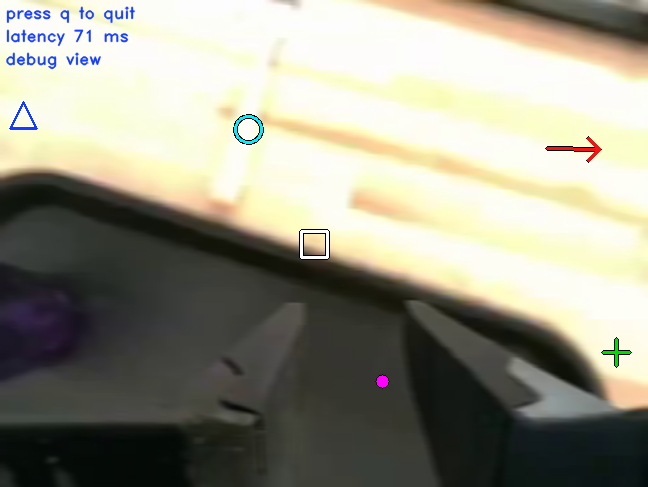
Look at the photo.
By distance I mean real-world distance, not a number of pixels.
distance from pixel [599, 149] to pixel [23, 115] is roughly 42.8 centimeters
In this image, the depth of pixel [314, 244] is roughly 31.0 centimeters.
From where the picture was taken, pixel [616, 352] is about 30.3 centimeters away.
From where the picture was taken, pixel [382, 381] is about 29.4 centimeters away.
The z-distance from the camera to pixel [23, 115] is 31.9 centimeters.
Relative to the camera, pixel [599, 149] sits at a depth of 32.5 centimeters.
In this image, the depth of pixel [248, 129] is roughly 32.1 centimeters.
